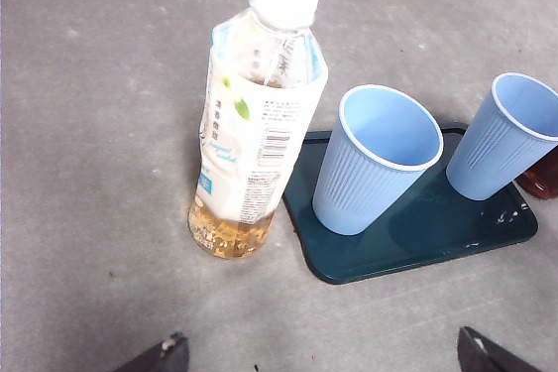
[INFO] L/R offset from the gripper to the blue cup at (387, 139) (centimeters; positive means right): 5.1
[INFO] depth of the bottle at (268, 74) (centimeters): 22.7
[INFO] wrist frame vert delta from the gripper's centerline to the blue cup at (387, 139) (centimeters; use signs: + is up): 1.4
[INFO] fingertips → the tray at (432, 224) (centimeters): 33.2
[INFO] left-right and up-down from the gripper's centerline to the bottle at (268, 74) (centimeters; count right and up as positive): [-2.9, 6.7]
